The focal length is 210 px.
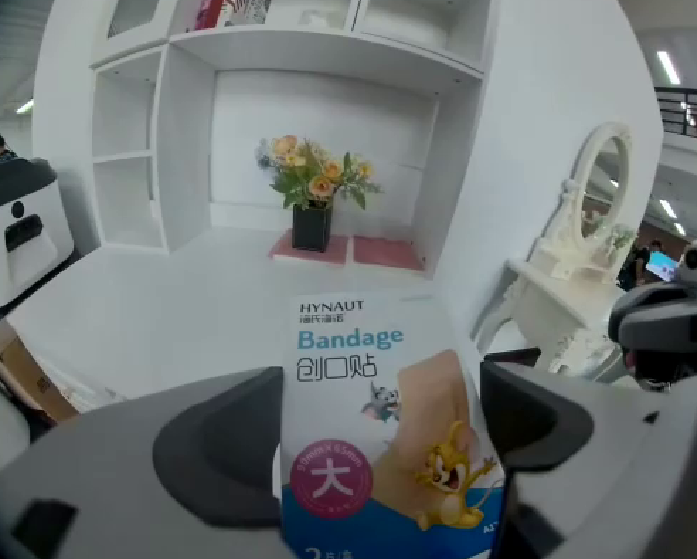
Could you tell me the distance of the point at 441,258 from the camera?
20.12 inches

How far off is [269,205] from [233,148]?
0.714 feet

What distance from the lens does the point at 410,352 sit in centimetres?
9.3

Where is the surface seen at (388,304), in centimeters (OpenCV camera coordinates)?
(2.0, 1.3, 10.7)

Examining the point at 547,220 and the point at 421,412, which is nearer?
the point at 421,412

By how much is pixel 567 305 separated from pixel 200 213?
1.25 metres

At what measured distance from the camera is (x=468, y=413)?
8.0 centimetres

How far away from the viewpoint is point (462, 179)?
16.14 inches

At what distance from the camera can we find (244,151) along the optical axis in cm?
58.8

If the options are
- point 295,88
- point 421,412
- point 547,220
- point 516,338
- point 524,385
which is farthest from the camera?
point 516,338

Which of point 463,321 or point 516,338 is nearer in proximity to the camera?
point 463,321

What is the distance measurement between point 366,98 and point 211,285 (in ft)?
2.09

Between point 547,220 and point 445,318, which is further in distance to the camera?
point 547,220

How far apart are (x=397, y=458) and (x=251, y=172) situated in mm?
761

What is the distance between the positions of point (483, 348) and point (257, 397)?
1.19 metres

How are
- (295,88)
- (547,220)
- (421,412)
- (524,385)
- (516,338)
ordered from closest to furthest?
1. (524,385)
2. (421,412)
3. (295,88)
4. (547,220)
5. (516,338)

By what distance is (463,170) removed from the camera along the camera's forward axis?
0.40 meters

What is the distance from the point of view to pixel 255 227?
0.69 m

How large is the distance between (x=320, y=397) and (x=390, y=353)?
3.8 centimetres

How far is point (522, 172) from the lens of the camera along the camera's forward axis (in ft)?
1.95

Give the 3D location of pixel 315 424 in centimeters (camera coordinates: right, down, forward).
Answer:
(-1.6, 6.4, 8.6)

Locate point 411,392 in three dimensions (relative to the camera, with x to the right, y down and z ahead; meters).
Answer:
(0.027, 0.052, 0.088)

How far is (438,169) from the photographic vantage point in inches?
20.51
